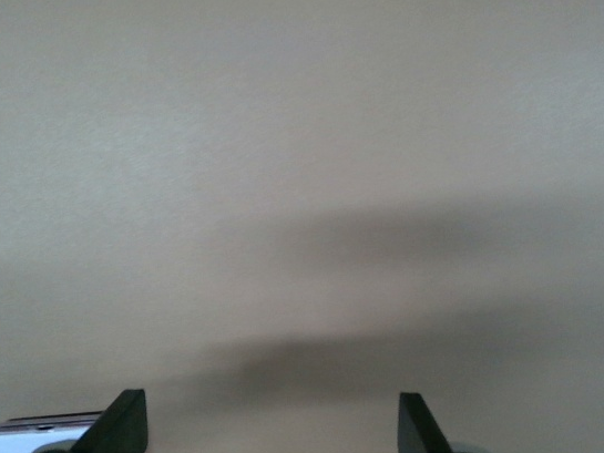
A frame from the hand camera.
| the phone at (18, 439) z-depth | 21.3 centimetres |
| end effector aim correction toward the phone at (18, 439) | left: 13.3 centimetres, down: 4.2 centimetres |
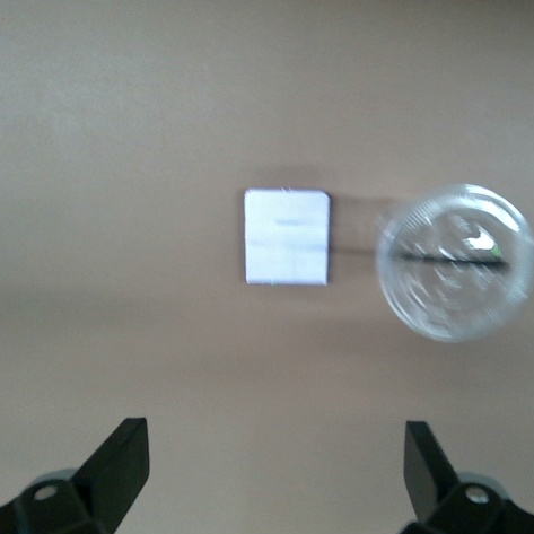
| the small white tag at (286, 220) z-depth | 39.0 centimetres |
